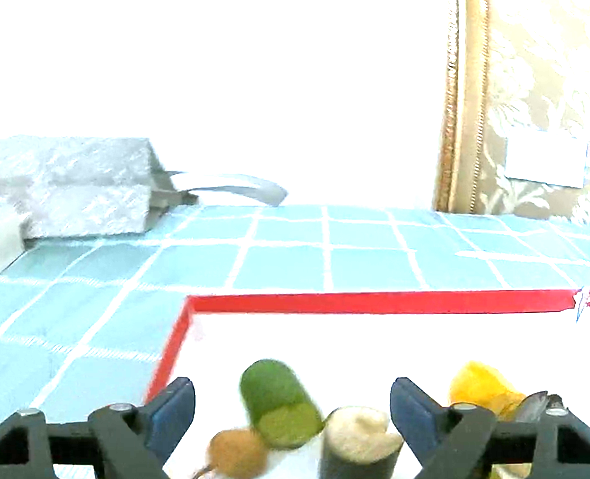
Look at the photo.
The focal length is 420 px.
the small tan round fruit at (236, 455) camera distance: 16.5 centimetres
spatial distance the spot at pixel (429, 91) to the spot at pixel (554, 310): 50.8 centimetres
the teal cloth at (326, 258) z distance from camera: 43.4 centimetres
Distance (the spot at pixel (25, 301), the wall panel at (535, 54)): 81.0 centimetres
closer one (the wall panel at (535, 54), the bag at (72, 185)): the bag
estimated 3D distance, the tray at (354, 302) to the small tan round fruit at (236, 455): 14.2 centimetres
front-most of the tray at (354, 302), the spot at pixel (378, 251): the tray at (354, 302)
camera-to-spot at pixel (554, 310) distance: 28.7 centimetres
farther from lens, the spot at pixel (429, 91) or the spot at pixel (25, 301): the spot at pixel (429, 91)
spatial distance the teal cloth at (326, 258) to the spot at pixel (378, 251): 6.3 centimetres
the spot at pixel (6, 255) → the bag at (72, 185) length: 11.8 centimetres
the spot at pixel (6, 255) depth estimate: 40.0 centimetres
